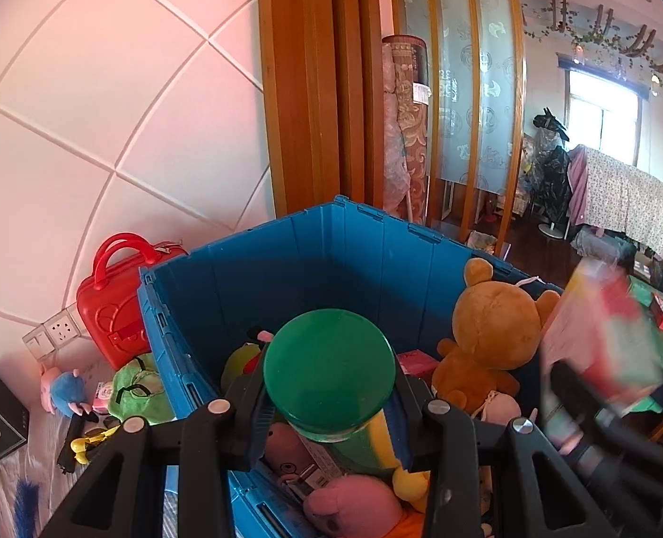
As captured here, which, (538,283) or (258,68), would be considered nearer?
(538,283)

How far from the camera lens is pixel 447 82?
117.6 centimetres

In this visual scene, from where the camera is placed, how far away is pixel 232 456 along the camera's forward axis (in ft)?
0.201

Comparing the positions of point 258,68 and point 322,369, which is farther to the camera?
point 258,68

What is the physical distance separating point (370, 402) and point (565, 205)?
370.4 centimetres

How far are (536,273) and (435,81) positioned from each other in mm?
1947

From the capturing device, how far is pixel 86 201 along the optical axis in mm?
482

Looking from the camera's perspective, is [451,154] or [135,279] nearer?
[135,279]

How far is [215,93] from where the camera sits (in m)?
0.645

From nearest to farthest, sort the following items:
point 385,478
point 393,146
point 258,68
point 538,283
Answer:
point 385,478, point 538,283, point 258,68, point 393,146

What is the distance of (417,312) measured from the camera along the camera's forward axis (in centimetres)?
49.4

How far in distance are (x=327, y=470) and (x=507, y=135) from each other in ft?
4.847

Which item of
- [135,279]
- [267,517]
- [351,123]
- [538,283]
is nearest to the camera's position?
[267,517]

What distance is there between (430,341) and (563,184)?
331.3 centimetres

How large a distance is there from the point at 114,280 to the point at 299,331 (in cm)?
59.5

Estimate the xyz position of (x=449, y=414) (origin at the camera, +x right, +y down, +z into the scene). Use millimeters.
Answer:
(35, 42, 72)

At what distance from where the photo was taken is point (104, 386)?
464 millimetres

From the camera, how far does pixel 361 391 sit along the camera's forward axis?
7.8 cm

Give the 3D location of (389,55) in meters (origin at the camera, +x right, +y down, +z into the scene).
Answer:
(0.252, -0.916, 0.978)

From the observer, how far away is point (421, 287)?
47.3 centimetres

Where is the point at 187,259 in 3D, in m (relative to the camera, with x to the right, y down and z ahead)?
(-0.233, -0.017, 0.429)

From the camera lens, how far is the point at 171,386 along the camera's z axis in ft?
0.731

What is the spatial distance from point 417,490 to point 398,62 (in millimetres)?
1372
